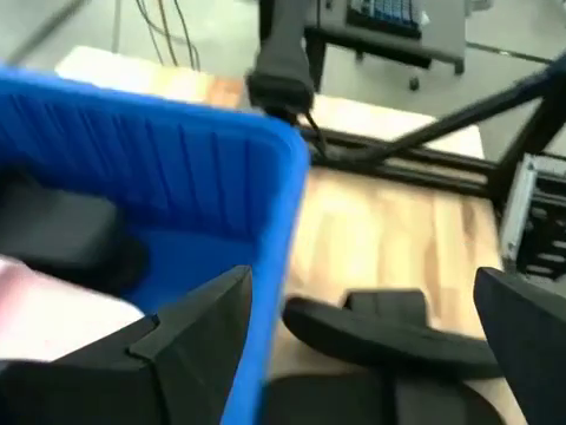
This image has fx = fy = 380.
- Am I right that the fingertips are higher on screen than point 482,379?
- Yes.
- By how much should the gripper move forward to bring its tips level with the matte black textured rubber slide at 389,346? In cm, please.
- About 20.0 cm.
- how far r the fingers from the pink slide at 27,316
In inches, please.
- It measures 14.7 in.
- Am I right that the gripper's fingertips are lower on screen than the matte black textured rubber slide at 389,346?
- No.
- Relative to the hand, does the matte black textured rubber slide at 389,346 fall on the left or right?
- It's right for the matte black textured rubber slide at 389,346.
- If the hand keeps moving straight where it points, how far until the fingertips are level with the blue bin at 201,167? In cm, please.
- Still 29.4 cm.
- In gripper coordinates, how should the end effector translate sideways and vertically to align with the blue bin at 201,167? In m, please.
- In gripper coordinates, pointing the fingers straight at the blue bin at 201,167 calls for a shift of 0.147 m to the left and 0.032 m down.
